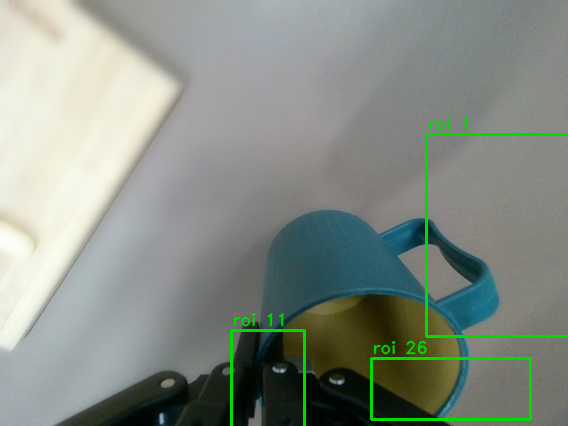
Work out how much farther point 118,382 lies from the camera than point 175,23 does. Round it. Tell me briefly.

Point 118,382 sits 12 cm further back.

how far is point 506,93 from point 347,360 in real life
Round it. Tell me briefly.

The distance is about 26 cm.

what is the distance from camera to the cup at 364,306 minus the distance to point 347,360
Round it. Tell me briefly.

Roughly 3 cm farther from the camera.

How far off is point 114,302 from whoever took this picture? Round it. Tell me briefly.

It's roughly 34 cm from the lens.

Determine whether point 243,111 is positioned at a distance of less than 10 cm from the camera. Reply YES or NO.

NO.

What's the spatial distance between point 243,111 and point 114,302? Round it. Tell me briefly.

My estimate is 23 cm.

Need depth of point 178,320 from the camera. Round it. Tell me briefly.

I'd say 36 cm.

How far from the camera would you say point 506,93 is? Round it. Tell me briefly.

Estimated at 29 cm.

